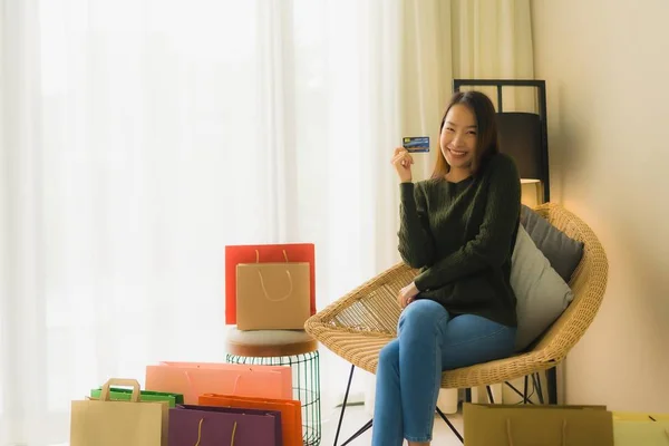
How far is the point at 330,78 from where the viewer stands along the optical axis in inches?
104

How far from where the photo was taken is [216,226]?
2561 mm

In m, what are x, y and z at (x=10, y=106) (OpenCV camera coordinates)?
(-1.33, -0.48, 2.36)

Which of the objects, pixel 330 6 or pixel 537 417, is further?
pixel 330 6

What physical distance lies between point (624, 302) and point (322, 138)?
141 centimetres

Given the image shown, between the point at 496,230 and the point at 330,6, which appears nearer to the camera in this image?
the point at 496,230

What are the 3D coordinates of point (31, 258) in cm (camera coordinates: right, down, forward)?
(-124, 14, 236)

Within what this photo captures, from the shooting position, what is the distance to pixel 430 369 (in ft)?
4.73

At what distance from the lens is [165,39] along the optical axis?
2504 mm

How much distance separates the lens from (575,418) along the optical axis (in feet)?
3.96

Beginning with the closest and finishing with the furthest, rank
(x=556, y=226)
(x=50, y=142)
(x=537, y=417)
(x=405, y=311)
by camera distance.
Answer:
(x=537, y=417)
(x=405, y=311)
(x=556, y=226)
(x=50, y=142)

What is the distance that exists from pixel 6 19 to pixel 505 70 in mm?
2104

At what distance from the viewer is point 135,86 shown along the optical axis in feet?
8.14

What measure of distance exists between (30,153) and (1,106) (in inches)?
8.6

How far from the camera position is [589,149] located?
216 centimetres

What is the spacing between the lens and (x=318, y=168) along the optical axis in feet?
8.68

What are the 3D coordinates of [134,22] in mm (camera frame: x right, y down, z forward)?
(-862, -862, 2479)

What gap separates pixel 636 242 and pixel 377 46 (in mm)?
1337

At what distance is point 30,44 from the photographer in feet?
7.75

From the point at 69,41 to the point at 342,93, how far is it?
1184 mm

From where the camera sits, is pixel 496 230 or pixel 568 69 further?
pixel 568 69

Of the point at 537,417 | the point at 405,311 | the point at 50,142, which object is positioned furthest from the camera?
the point at 50,142

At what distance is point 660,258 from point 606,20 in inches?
34.2
